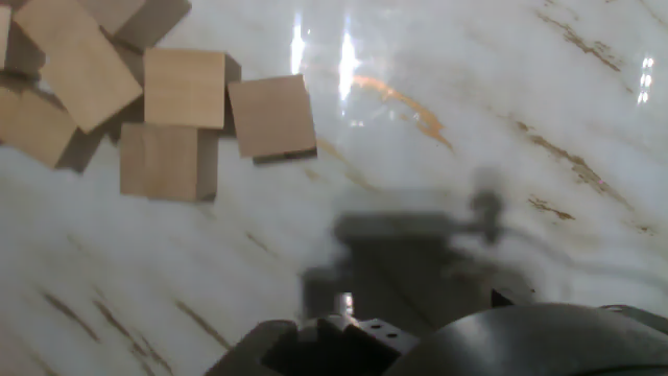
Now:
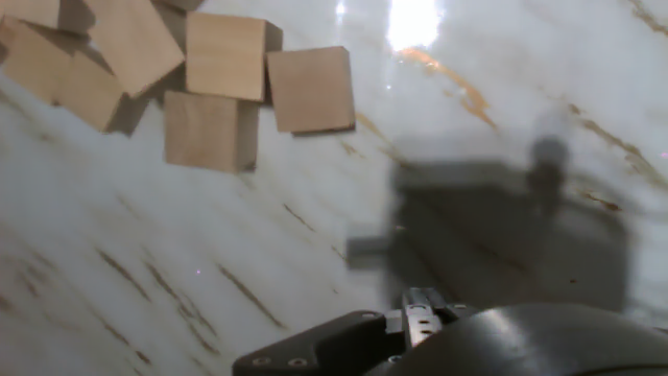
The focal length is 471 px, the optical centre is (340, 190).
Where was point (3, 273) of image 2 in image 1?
out of view
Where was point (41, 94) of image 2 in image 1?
out of view
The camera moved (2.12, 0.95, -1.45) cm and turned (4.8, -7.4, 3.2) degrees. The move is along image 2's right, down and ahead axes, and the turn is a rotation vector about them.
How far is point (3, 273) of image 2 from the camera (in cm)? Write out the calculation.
Same point in image 1: out of view, so can't triangulate
Depth ≈ 49.5 cm
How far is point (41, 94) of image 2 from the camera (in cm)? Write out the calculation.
Same point in image 1: out of view, so can't triangulate
Depth ≈ 39.8 cm
